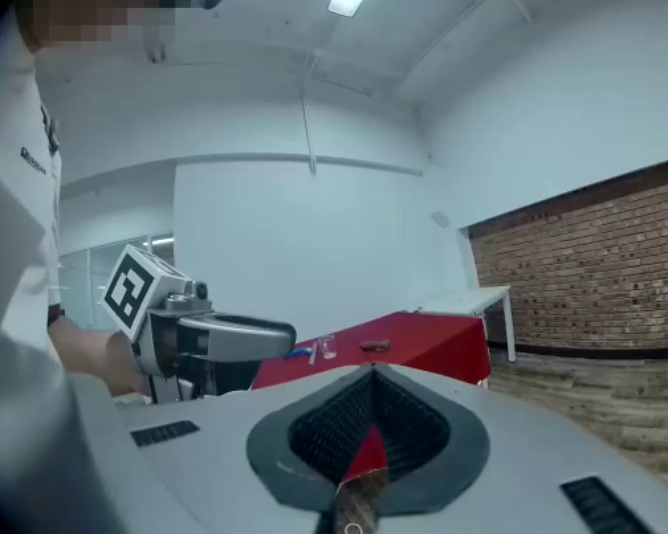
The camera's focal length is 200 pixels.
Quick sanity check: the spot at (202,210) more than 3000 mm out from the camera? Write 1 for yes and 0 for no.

0

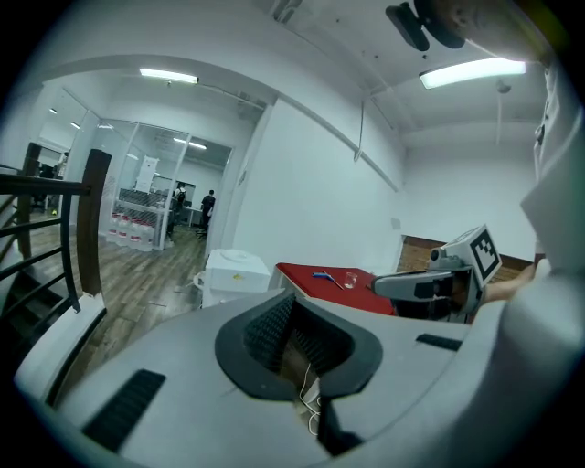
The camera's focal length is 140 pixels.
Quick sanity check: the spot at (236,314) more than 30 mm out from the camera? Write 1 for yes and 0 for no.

1

